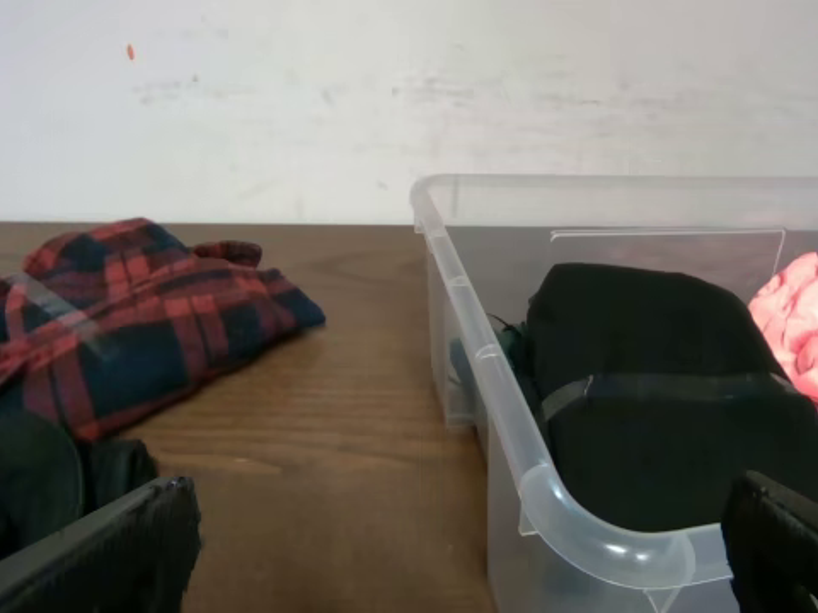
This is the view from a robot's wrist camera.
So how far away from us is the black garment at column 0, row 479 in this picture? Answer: 24.1 cm
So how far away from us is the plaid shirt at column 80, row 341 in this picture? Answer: 32.5 cm
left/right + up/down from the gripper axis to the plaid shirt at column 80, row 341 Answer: 21.9 cm to the left / 8.9 cm down
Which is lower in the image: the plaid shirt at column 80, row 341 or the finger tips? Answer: the finger tips
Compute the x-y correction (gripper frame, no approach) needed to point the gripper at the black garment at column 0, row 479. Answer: 19.7 cm to the left / 10.1 cm down
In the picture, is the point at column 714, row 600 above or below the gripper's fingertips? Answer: below
